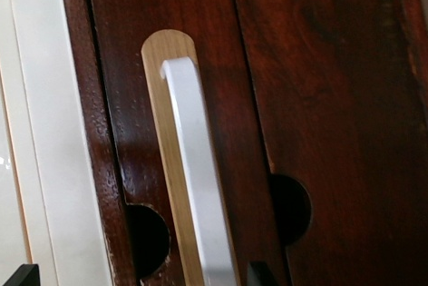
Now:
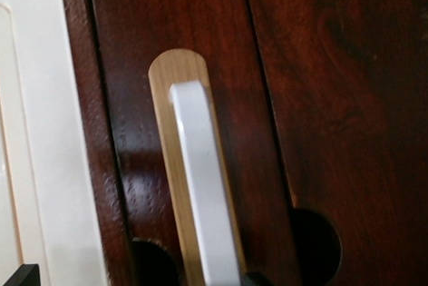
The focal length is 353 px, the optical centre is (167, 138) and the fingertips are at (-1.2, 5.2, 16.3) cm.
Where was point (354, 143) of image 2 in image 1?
[324, 116]
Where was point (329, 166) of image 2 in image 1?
[302, 137]
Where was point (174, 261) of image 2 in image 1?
[165, 223]
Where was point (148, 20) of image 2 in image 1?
[140, 2]
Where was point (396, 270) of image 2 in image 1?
[358, 226]
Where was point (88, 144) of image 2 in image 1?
[86, 119]
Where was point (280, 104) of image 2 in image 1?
[260, 81]
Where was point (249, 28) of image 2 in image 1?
[233, 12]
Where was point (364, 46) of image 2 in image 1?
[334, 31]
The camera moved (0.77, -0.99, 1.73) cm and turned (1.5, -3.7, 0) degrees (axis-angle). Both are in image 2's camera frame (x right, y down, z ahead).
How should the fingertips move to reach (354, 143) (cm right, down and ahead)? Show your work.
Match in image 1: (324, 116)
Lens distortion: small
Corrected for the turn = (324, 116) rotated by (-1.5, 3.7, 0) degrees = (352, 125)
Parallax in y = 125 − 143 = -18 px
Pixels from centre = 125 − 138 = -13 px
Depth = (focal length × move down − pixels from centre × move ahead) ÷ parallax = (353 × (-0.99) − (-13) × 1.73) ÷ (-18) = (-349.47 − (-22.49)) ÷ (-18) = -326.98 ÷ (-18) = 18.2 cm
Right of the camera = (x − centre x) × depth ÷ focal length = (354 − 167) × 18.2 ÷ 353 = 9.6 cm
Down from the camera = (y − centre y) × depth ÷ focal length = (143 − 138) × 18.2 ÷ 353 = 0.3 cm
Offset = (right, down, depth) − fingertips = (9.6, 0.3, 18.2) − (-1.2, 5.2, 16.3) = (10.8, -4.9, 1.9) cm
Between the fingers? no
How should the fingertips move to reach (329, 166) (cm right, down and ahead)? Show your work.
Match in image 1: (302, 137)
Lens distortion: small
Corrected for the turn = (302, 137) rotated by (-1.5, 3.7, 0) degrees = (329, 146)
Parallax in y = 146 − 166 = -20 px
Pixels from centre = 146 − 138 = 8 px
Depth = (focal length × move down − pixels from centre × move ahead) ÷ parallax = (353 × (-0.99) − 8 × 1.73) ÷ (-20) = (-349.47 − 13.84) ÷ (-20) = -363.31 ÷ (-20) = 18.2 cm
Right of the camera = (x − centre x) × depth ÷ focal length = (329 − 167) × 18.2 ÷ 353 = 8.4 cm
Down from the camera = (y − centre y) × depth ÷ focal length = (166 − 138) × 18.2 ÷ 353 = 1.4 cm
Offset = (right, down, depth) − fingertips = (8.4, 1.4, 18.2) − (-1.2, 5.2, 16.3) = (9.6, -3.8, 1.9) cm
Between the fingers? no
